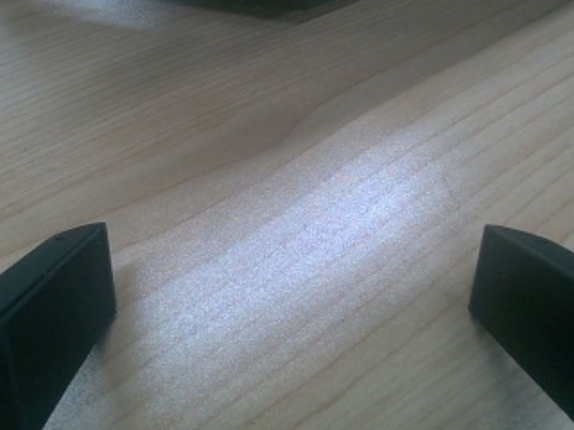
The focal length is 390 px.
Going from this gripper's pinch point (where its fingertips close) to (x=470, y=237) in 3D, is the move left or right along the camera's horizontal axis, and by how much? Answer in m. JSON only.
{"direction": "right", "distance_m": 0.057}

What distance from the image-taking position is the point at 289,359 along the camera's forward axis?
0.110 m

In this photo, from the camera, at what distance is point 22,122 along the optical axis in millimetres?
143

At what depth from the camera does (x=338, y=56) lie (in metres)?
0.167

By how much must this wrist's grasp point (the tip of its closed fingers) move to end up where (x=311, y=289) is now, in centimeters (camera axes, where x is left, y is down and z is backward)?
(-0.6, 1.5, -0.7)

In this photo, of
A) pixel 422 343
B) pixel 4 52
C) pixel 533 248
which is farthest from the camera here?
pixel 4 52

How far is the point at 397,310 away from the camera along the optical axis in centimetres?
11.9

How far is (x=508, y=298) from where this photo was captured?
0.279 feet

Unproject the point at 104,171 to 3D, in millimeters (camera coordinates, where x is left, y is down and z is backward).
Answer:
(65, -16, -134)

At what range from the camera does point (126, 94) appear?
0.152 meters

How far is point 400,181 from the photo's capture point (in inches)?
5.41

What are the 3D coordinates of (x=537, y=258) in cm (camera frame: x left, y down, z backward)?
(-4.8, 0.8, -7.8)

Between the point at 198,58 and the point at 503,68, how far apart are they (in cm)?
12.7

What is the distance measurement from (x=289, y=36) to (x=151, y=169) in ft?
0.294

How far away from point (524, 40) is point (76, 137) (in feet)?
0.627

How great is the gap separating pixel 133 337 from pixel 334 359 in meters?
0.055

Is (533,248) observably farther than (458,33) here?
No

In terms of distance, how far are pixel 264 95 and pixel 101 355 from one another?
0.109m

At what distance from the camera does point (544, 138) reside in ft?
0.488

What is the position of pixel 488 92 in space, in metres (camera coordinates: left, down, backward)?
(-0.080, -0.049, -0.160)

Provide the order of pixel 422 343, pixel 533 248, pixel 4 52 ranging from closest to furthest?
pixel 533 248, pixel 422 343, pixel 4 52

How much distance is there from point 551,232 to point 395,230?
0.049 metres

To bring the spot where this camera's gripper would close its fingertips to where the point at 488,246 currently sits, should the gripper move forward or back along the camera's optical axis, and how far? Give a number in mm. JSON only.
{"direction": "back", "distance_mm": 23}

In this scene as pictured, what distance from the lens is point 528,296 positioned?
80mm

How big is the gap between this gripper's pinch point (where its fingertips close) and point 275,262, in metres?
0.013

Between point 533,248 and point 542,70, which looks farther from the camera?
point 542,70

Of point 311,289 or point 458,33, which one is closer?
point 311,289
